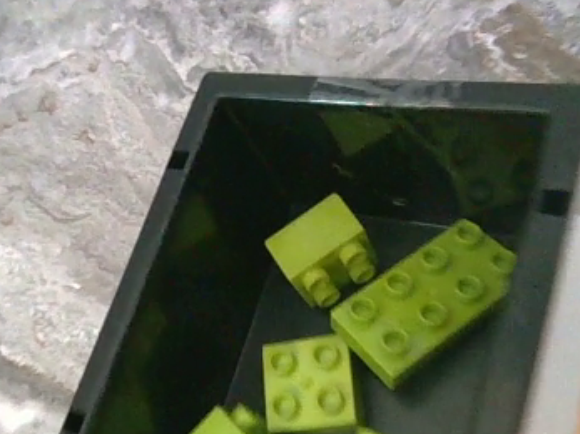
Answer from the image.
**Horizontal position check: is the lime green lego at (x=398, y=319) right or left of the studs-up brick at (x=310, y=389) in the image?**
right

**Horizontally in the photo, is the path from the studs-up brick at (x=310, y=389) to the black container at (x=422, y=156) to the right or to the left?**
right

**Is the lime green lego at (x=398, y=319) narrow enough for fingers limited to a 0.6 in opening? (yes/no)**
No

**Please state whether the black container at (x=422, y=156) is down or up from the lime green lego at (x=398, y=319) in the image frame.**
up

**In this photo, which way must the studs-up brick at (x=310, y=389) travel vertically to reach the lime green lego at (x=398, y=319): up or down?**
up

